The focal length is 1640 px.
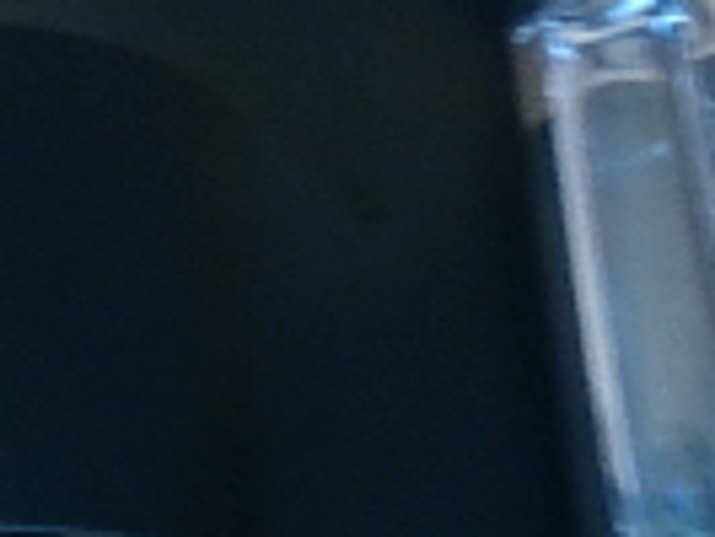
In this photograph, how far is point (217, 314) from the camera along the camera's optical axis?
23.5cm

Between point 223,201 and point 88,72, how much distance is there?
0.092 feet

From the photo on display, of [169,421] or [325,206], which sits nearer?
[169,421]

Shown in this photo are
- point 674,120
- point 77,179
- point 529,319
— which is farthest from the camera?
point 529,319

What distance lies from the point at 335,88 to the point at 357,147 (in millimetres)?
16

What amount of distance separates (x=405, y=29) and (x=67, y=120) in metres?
0.125

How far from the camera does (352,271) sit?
0.914ft

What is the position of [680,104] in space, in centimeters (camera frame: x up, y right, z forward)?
(3.1, 6.0, 31.4)

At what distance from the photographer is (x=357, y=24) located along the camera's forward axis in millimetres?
322

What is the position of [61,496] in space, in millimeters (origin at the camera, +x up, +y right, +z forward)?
(-29, -37, 205)

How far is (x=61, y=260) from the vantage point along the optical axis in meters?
0.221

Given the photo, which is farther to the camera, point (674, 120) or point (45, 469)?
point (674, 120)

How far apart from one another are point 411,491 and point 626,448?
0.042m

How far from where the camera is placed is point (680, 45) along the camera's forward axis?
320 mm

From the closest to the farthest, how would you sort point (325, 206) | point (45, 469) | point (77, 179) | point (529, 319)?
point (45, 469), point (77, 179), point (325, 206), point (529, 319)

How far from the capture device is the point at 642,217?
307 mm

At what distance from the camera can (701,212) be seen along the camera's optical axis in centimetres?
30.5

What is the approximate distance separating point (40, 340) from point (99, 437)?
0.015m

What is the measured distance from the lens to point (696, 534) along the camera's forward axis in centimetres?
28.3

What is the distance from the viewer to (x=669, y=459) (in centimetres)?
28.8

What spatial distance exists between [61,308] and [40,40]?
0.042m

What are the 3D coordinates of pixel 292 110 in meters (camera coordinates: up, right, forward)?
(0.031, -0.013, 0.319)

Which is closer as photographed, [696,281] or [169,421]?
[169,421]
